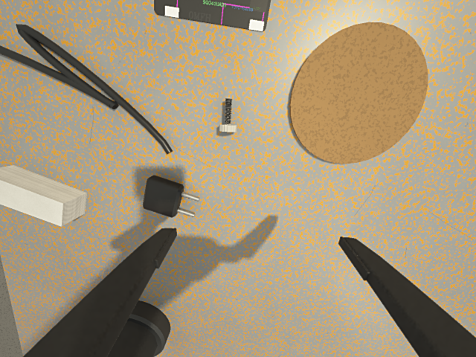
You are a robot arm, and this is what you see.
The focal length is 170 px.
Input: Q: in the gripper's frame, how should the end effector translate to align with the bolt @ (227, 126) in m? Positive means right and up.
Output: [-0.022, 0.057]
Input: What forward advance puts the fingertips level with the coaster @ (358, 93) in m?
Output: 0.071
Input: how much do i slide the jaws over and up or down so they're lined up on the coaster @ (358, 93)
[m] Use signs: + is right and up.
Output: [0.081, 0.082]
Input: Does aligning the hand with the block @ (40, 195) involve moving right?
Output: no
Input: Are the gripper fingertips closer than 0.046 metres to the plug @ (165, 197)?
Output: no
